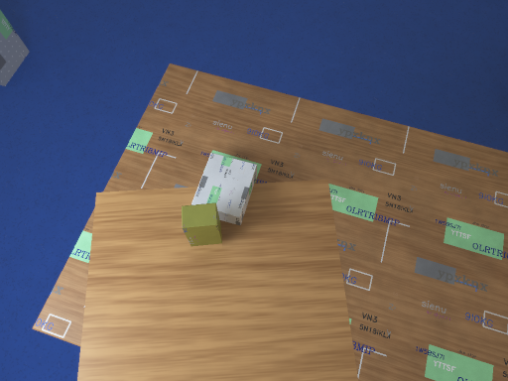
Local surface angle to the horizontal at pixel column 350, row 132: 0°
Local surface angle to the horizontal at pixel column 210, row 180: 0°
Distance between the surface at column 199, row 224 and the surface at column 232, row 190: 0.10 metres
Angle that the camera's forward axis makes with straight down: 24°
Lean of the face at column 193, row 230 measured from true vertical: 2°
